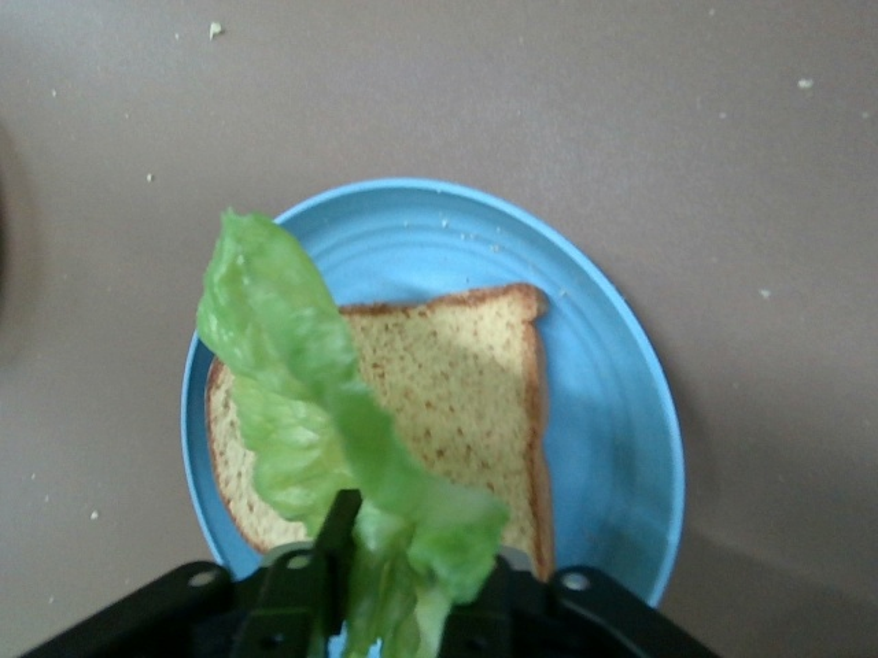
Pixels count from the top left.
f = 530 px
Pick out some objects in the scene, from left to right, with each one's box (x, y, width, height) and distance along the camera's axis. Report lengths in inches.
- blue plate: [181, 180, 504, 426], 6.9 in
- bread slice: [206, 284, 348, 294], 7.0 in

